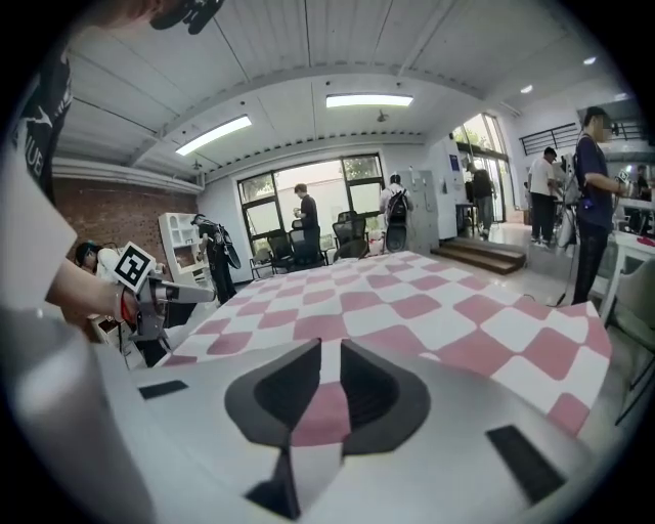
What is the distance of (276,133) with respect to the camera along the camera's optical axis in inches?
90.31

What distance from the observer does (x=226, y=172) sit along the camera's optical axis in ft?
9.42

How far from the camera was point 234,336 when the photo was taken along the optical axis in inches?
10.86

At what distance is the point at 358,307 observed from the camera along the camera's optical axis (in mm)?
308

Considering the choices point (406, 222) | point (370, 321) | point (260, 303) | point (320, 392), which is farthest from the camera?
point (406, 222)

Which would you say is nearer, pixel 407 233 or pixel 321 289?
pixel 321 289

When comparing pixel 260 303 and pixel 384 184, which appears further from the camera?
pixel 384 184

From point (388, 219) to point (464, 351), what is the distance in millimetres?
2206

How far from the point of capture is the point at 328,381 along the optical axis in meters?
0.16

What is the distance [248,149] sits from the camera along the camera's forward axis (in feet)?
8.36

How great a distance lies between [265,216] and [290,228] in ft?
2.27

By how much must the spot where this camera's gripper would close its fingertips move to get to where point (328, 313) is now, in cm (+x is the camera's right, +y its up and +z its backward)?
(0.0, -5.0, -20.2)

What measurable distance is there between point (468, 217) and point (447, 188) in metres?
0.86

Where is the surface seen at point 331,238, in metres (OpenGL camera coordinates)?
(-0.004, 0.588, -3.621)

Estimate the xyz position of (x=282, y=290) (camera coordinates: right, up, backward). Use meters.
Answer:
(-0.159, -0.087, -0.490)

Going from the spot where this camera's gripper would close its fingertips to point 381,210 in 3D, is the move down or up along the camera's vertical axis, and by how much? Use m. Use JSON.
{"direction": "up", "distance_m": 0.920}

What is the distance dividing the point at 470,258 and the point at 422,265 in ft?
8.56

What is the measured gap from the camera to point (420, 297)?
28.8 cm

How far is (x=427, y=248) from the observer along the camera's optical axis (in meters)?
3.08

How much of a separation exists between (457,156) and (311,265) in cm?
482.7

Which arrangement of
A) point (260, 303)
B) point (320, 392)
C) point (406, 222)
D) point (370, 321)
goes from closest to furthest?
point (320, 392) < point (370, 321) < point (260, 303) < point (406, 222)

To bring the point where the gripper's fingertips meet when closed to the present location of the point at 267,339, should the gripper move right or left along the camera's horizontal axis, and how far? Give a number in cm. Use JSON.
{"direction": "left", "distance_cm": 11.1}

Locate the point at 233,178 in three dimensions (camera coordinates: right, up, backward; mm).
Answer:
(-2324, 2036, -3052)

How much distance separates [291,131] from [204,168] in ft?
7.08

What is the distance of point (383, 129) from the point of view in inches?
104.47

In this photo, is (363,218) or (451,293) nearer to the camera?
(451,293)

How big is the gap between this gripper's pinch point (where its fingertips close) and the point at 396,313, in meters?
0.20
